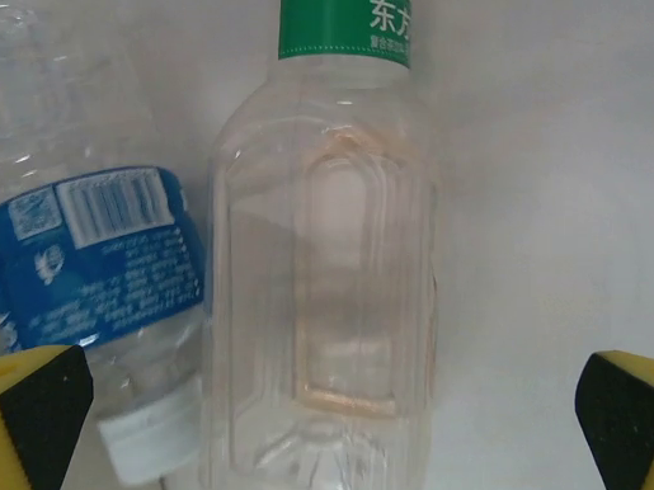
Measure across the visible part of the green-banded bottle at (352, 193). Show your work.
Physical span ≈ 6.0 cm
Opposite edges: (213, 188), (435, 197)
Apparent span = √((435 − 213)² + (197 − 188)²) = 222 px
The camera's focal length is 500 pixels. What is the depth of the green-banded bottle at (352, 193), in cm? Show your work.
Distance = focal length × physical span / apparent span = 500 × 6.0 / 222 = 13.5 cm
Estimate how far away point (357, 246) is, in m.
0.132
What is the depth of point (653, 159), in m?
0.145
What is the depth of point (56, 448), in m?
0.085
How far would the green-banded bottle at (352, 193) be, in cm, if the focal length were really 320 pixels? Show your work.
Distance = focal length × physical span / apparent span = 320 × 6.0 / 222 = 8.6 cm
